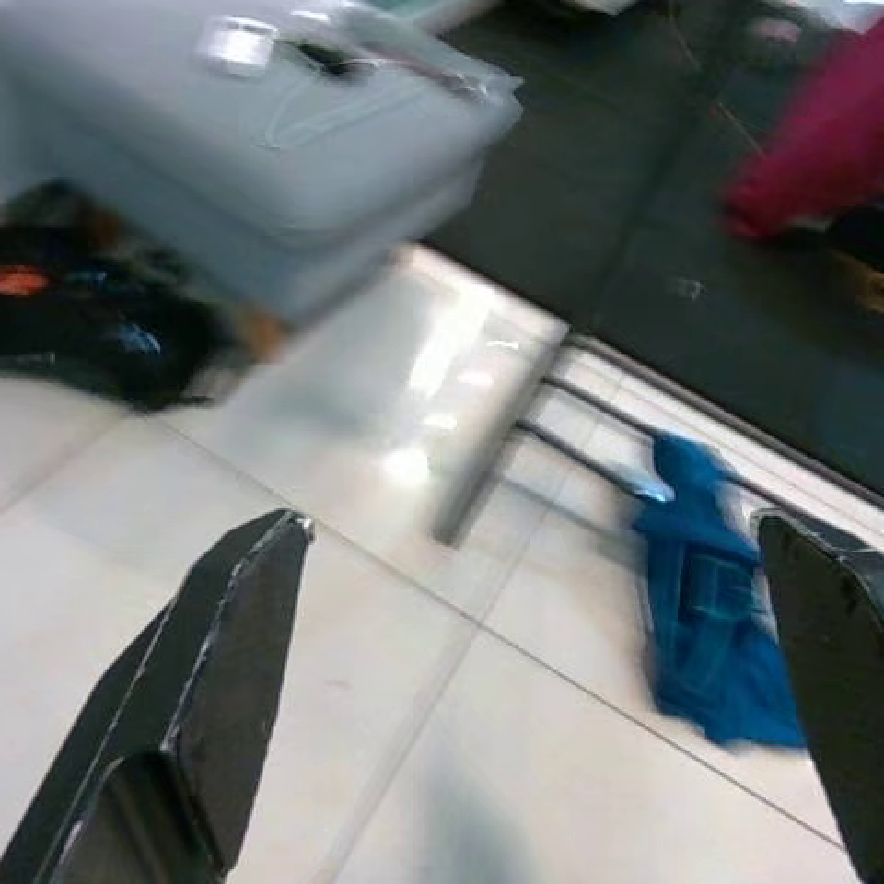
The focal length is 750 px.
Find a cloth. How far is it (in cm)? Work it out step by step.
Position in the image: (719, 671)
Edges: (658, 437), (734, 740)
Size in pixels = √((734 − 658)² + (740 − 437)²) = 312 px
True size ≈ 40.3 cm
Distance from the camera = focal length × true size ÷ size in pixels = 750 × 40.3 ÷ 312 = 96.9 cm
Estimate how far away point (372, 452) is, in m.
1.013
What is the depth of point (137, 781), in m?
0.066
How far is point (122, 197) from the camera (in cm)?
89.2
